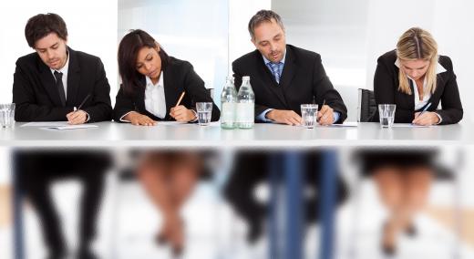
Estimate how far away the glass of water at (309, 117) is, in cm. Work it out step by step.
Opposite edges: (309, 103), (309, 128)
Real size ≈ 10.4 cm
Apparent size = 128 - 103 = 25 px
Focal length ≈ 510 px
Distance from the camera = focal length * real size / apparent size = 510 * 10.4 / 25 = 212.2 cm
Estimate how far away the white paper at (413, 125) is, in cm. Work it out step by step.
Opposite edges: (392, 125), (429, 126)
Real size ≈ 17.1 cm
Apparent size = sqrt((429 - 392)^2 + (126 - 125)^2) = 37 px
Distance from the camera = focal length * real size / apparent size = 510 * 17.1 / 37 = 235.7 cm
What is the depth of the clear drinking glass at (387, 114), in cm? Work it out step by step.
Opposite edges: (387, 103), (387, 128)
Real size ≈ 10.6 cm
Apparent size = 128 - 103 = 25 px
Distance from the camera = focal length * real size / apparent size = 510 * 10.6 / 25 = 216.2 cm
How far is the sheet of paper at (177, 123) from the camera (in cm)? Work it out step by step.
Opposite edges: (156, 123), (219, 124)
Real size ≈ 29.6 cm
Apparent size = sqrt((219 - 156)^2 + (124 - 123)^2) = 63 px
Distance from the camera = focal length * real size / apparent size = 510 * 29.6 / 63 = 239.6 cm
